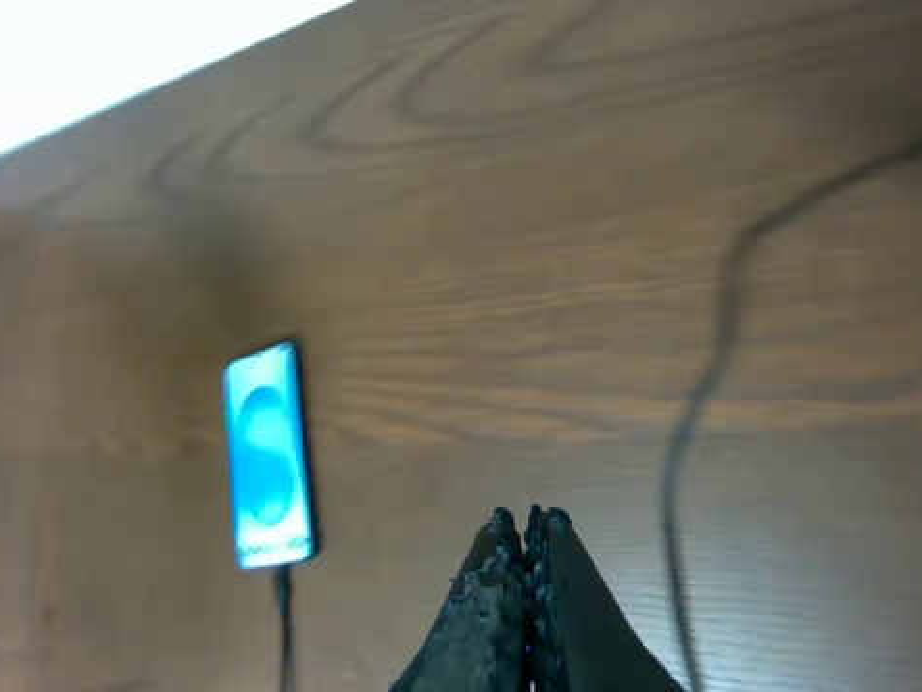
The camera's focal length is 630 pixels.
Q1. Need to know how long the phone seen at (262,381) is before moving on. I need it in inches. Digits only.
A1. 6.1

